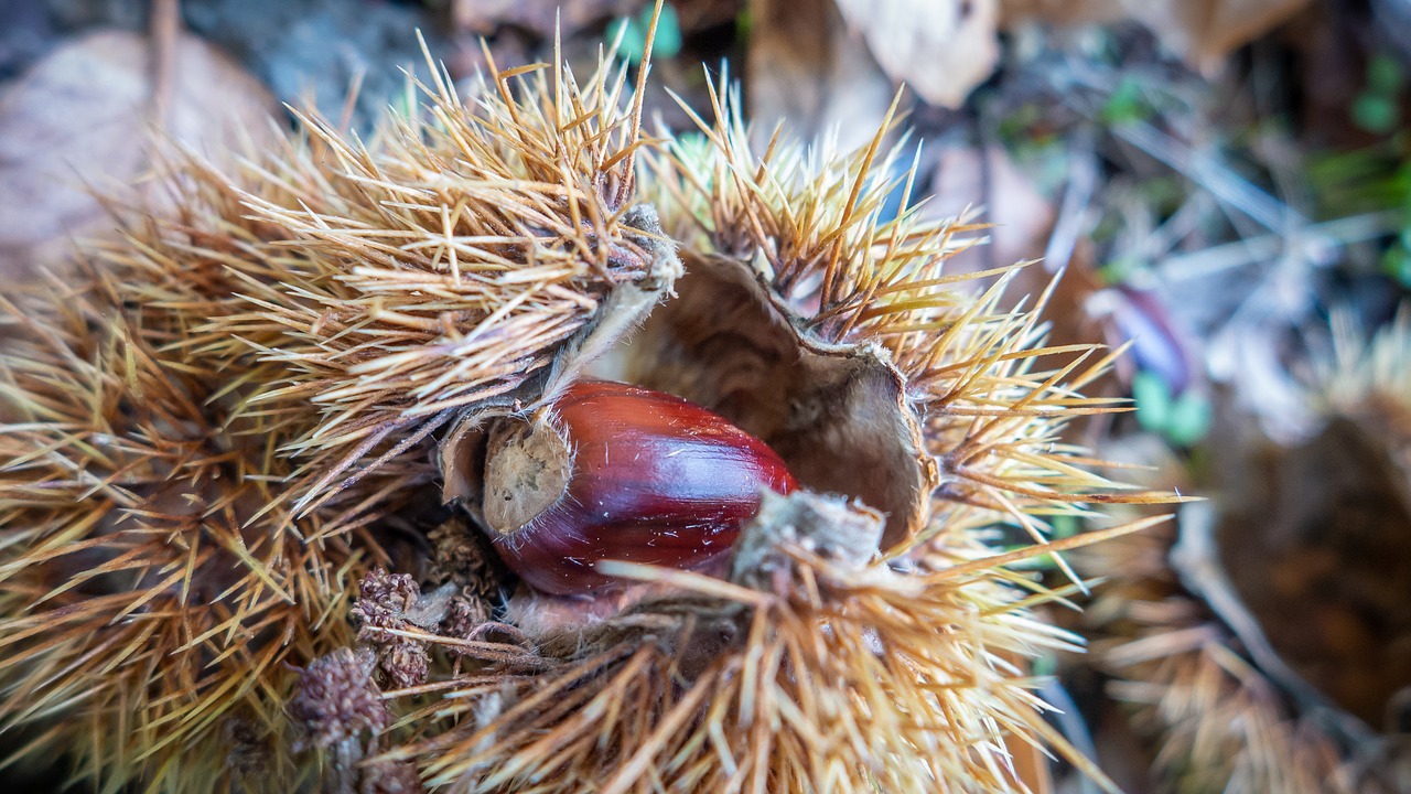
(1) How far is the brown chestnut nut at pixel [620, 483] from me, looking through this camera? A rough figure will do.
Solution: 8 centimetres
